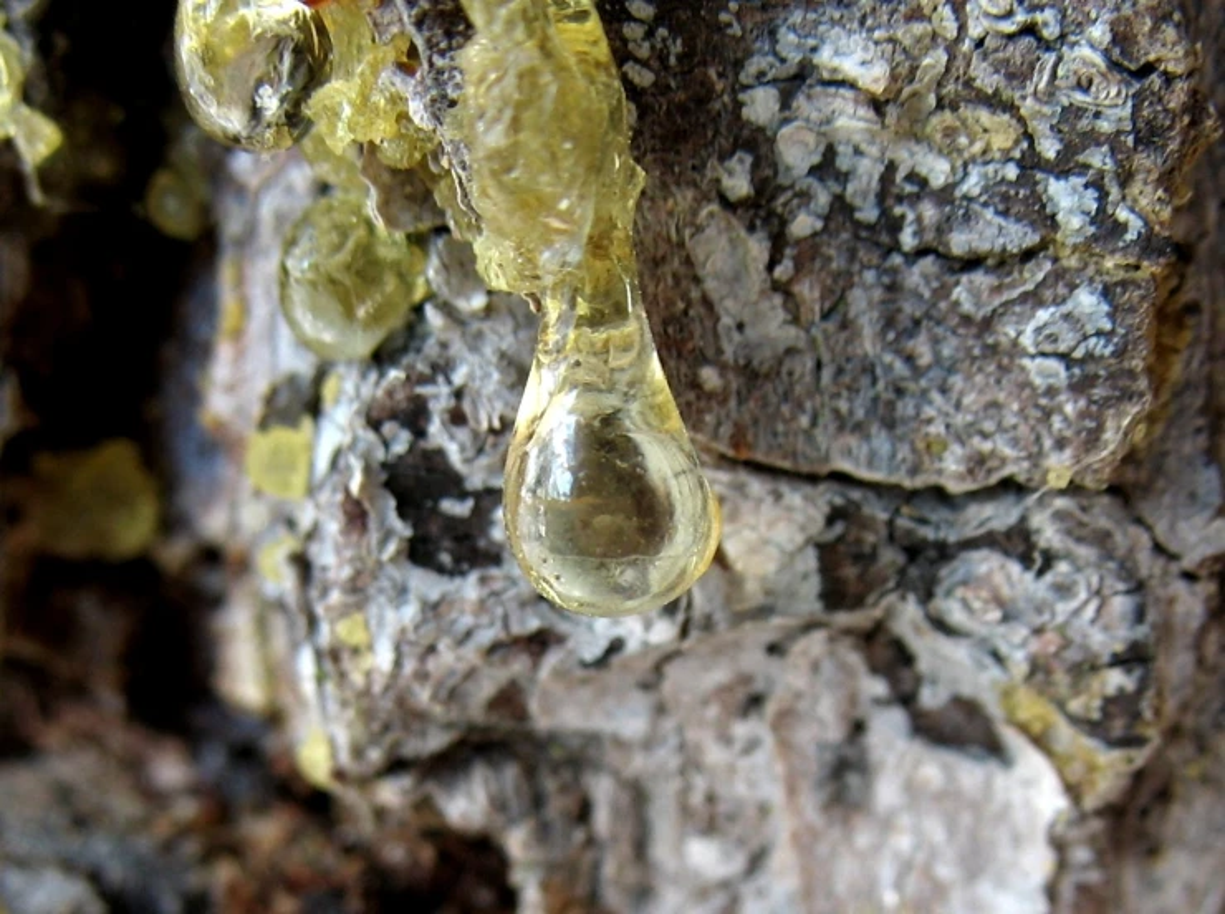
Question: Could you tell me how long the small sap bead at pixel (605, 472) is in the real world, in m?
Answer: 0.014 m

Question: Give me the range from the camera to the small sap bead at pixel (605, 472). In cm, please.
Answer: 7.9 cm

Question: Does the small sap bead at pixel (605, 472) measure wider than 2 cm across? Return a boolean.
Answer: False

